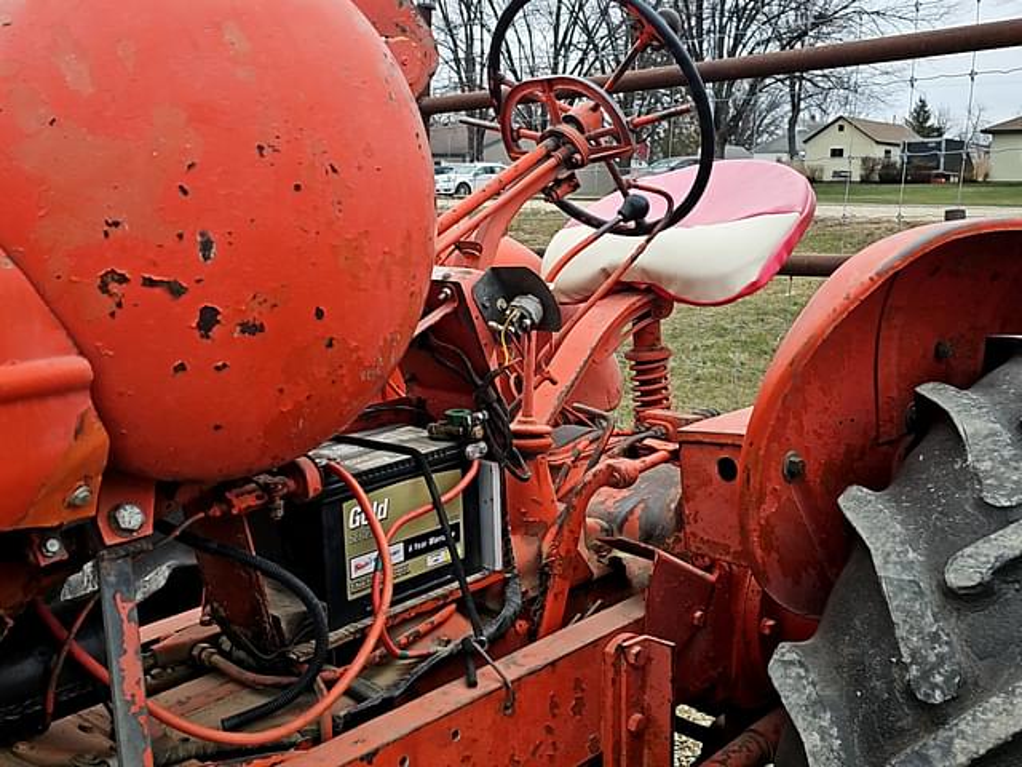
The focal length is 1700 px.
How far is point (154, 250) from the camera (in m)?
1.577
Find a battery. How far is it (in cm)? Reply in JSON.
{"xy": [392, 497], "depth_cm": 199.1}
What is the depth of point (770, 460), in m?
1.935
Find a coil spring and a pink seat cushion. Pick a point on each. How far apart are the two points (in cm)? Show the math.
Coil spring: at (649, 377), depth: about 271.5 cm
Pink seat cushion: at (703, 240), depth: about 251.2 cm
Gap in the image plane: about 21.2 cm
Depth gap = 271.5 - 251.2 = 20.3 cm
Total distance = sqrt(gap in the image plane^2 + depth gap^2) = sqrt(21.2^2 + 20.3^2) = 29.4 cm
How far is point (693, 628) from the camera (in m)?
2.173
